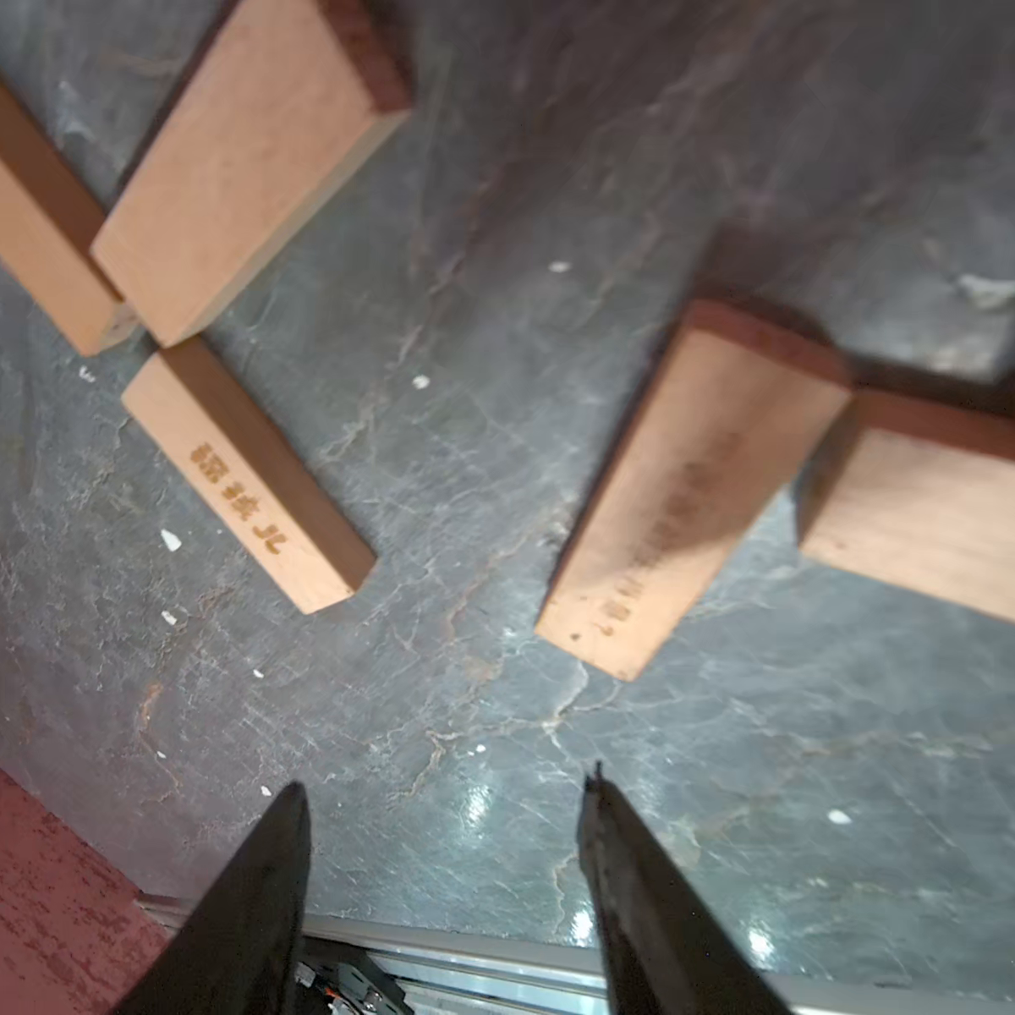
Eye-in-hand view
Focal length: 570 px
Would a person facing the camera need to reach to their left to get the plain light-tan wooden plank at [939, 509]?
Yes
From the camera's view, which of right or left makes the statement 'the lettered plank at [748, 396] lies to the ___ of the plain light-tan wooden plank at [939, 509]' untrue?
Right
